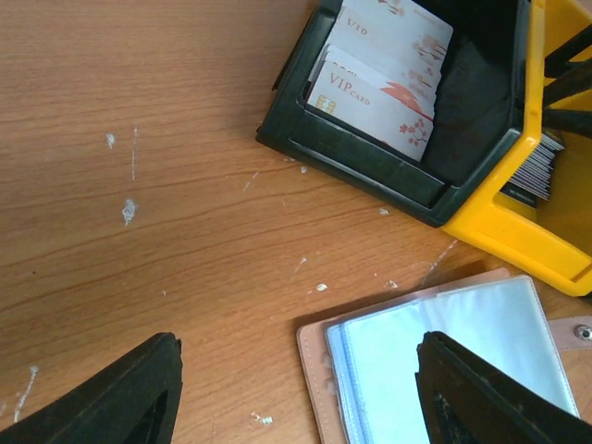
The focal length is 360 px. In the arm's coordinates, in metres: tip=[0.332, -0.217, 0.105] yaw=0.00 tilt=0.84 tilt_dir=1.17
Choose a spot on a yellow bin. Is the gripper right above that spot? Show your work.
Yellow bin: at (546, 240)
Spot straight below the gripper: (222, 349)
Offset right in the picture ≈ 0.185 m
Offset up in the picture ≈ 0.062 m
Picture right, in the arm's axes = (cos(yaw), sin(yaw)) = (cos(0.00), sin(0.00)) = (1.000, 0.000)
Picture up, in the arm's axes = (-sin(yaw), cos(yaw)) = (0.000, 1.000)
Move = offset right × picture right + offset up × picture up = 0.185 × (1.000, 0.000) + 0.062 × (0.000, 1.000) = (0.185, 0.062) m
Target = tip + move = (0.332, -0.217) + (0.185, 0.062) = (0.517, -0.155) m
Distance to move = √(0.185² + 0.062²) = 0.195 m
Lined up (within 0.02 m)? 0.195 ≥ 0.02, so no
